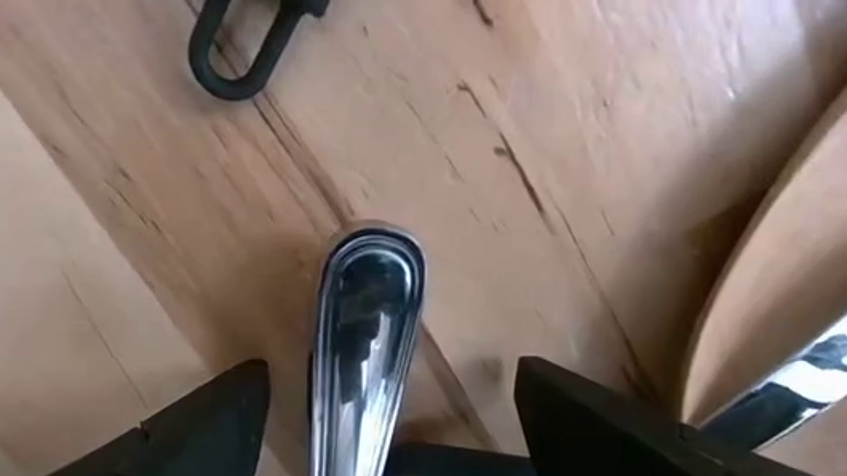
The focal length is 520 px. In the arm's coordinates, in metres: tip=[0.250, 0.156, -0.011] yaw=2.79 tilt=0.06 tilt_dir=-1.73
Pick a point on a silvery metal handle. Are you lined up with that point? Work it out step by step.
Silvery metal handle: at (373, 278)
Going straight down, the gripper lands at: (397, 376)
Error right in the picture ~ -0.006 m
Error up in the picture ~ 0.025 m
Picture right, in the arm's axes = (cos(yaw), sin(yaw)) = (cos(2.79), sin(2.79)) = (-0.939, 0.344)
Picture up, in the arm's axes = (-sin(yaw), cos(yaw)) = (-0.344, -0.939)
Move = error right * picture right + error up * picture up = -0.006 * (-0.939, 0.344) + 0.025 * (-0.344, -0.939) = (-0.003, -0.026) m
New position = tip + move = (0.250, 0.156) + (-0.003, -0.026) = (0.247, 0.130) m
Length of the move = sqrt((-0.003)**2 + (-0.026)**2) = 0.026 m
Lined up (within 0.02 m)? 0.026 >= 0.02, so no
